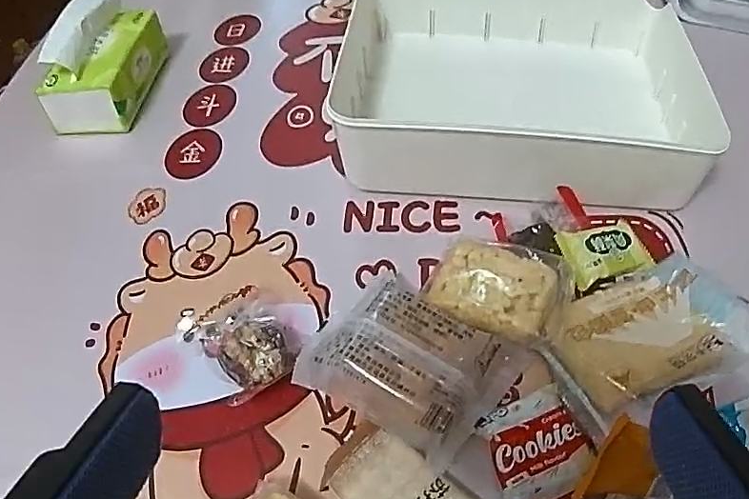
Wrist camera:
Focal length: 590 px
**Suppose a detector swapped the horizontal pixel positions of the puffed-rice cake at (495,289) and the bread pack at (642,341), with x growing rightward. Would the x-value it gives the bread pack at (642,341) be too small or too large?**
too small

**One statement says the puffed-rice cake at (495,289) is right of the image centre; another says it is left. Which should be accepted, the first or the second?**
the first

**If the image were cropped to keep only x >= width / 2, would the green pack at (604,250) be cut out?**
no

